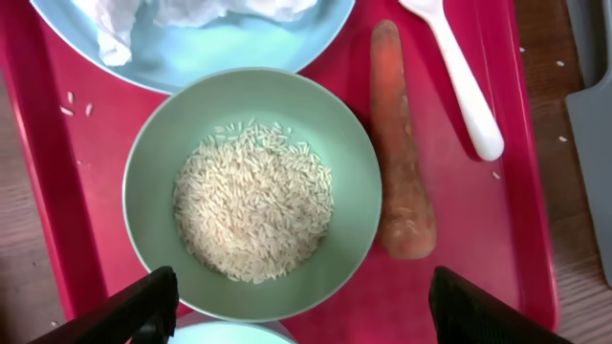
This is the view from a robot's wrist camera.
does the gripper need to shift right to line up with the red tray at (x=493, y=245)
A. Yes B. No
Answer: A
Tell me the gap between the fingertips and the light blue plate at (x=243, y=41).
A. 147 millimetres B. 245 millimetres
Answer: A
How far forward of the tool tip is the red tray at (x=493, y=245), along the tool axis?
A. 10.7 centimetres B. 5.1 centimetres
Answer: A
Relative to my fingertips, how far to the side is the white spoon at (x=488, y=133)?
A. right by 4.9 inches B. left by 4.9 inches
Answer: A
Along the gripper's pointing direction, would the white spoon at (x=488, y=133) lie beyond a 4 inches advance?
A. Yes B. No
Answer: A
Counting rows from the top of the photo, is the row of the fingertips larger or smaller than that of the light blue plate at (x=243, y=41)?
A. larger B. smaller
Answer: A
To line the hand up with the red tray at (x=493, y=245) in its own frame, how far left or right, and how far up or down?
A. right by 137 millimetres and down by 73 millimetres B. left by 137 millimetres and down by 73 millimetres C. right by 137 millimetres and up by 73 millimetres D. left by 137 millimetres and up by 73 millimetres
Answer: A
